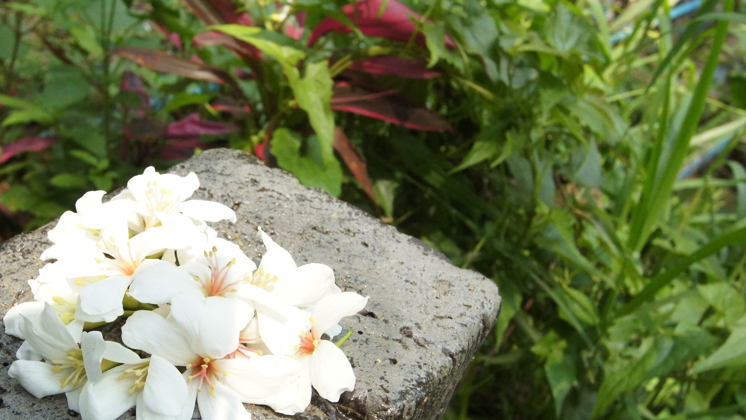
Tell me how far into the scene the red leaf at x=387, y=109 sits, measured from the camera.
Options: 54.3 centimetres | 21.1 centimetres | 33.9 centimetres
54.3 centimetres

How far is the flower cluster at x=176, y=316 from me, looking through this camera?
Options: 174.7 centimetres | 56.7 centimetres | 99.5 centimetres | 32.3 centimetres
32.3 centimetres

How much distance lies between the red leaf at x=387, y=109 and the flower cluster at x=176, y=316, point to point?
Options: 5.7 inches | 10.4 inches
10.4 inches

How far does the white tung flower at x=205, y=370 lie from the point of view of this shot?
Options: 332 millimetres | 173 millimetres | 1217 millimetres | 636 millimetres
332 millimetres

